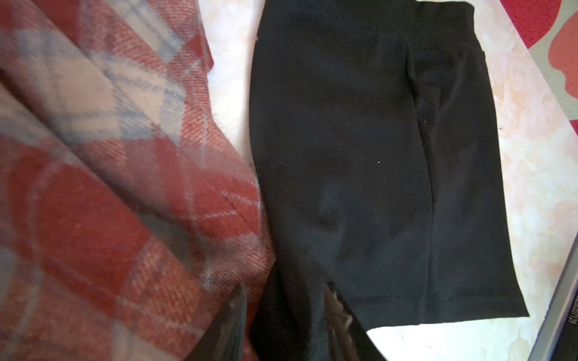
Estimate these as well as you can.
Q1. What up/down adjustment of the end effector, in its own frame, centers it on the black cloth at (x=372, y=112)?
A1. up by 5.4 centimetres

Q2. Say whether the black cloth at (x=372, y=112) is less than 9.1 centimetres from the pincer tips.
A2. no

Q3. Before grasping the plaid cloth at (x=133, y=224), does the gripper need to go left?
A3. yes

